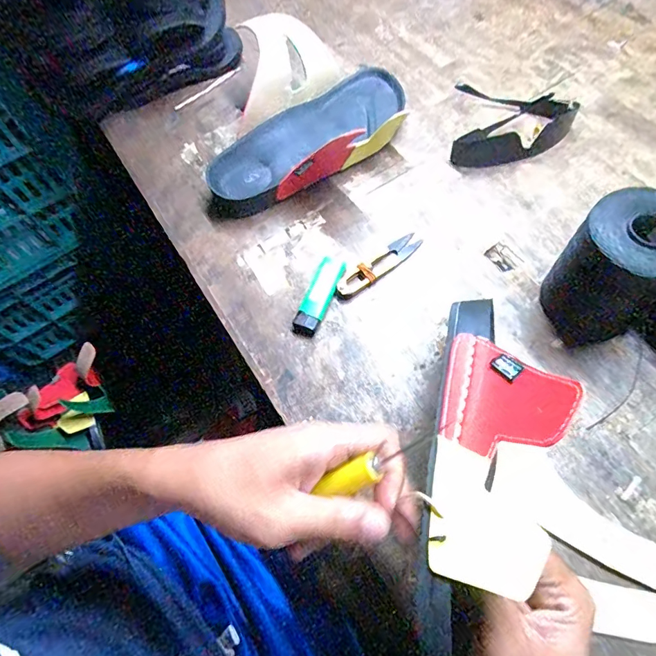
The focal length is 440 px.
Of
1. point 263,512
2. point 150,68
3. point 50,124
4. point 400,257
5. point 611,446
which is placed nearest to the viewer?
point 263,512

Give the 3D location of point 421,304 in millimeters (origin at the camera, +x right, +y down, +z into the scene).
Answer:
(87, -22, 403)

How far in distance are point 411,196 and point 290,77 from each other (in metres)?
0.185

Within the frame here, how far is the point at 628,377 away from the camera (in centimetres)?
35.6

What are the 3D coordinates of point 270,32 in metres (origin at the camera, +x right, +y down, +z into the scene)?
(-0.059, -0.307, 0.452)

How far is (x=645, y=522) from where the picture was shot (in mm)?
311

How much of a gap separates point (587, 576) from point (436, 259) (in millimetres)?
277

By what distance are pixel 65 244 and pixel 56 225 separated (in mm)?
36

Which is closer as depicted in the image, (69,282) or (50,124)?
(50,124)

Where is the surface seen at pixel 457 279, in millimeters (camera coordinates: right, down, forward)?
(123, -46, 413)

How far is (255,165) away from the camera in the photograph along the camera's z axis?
1.540ft

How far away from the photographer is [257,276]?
1.417ft

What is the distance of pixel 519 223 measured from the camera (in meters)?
0.433

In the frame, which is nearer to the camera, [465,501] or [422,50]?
[465,501]

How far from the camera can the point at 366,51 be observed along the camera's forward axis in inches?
22.38

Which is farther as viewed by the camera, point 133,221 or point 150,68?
point 133,221

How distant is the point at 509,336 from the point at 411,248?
0.412 ft

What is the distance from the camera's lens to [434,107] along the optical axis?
0.514 meters

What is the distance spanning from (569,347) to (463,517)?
0.703ft

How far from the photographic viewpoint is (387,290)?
41.4 cm

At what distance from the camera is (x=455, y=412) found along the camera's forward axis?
272mm

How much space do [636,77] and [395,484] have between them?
0.562m

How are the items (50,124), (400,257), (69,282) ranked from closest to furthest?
(400,257) → (50,124) → (69,282)
